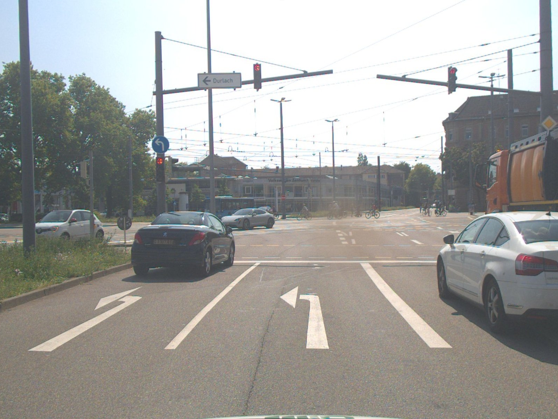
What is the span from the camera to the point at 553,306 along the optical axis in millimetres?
6172

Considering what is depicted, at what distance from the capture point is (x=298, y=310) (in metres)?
8.26

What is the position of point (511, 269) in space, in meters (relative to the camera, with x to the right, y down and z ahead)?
(2.76, 0.68, 6.69)

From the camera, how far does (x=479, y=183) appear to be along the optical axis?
16.5 m

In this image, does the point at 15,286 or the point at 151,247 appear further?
the point at 151,247

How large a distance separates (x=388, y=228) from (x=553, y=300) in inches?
1206

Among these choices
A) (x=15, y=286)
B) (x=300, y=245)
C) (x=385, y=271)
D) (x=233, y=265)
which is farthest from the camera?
(x=300, y=245)

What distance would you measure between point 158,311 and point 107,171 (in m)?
73.1

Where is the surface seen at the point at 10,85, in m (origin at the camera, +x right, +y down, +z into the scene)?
(-33.23, -14.64, 69.73)

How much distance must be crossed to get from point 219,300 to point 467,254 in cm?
394

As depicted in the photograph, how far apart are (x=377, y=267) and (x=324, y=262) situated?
5.45ft

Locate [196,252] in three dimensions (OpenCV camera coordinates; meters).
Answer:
(-1.76, 0.88, 12.10)

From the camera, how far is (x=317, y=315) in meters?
8.10

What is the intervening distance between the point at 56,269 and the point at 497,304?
8.11 m

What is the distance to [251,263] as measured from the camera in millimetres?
15695

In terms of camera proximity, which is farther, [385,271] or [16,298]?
[385,271]

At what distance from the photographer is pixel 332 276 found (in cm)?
1274

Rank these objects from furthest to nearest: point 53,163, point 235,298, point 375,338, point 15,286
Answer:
point 53,163
point 235,298
point 15,286
point 375,338

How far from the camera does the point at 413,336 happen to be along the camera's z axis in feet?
22.0

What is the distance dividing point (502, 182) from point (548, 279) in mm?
9576

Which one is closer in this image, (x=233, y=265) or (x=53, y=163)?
(x=233, y=265)

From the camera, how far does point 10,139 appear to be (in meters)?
71.2

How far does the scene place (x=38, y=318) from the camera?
779cm
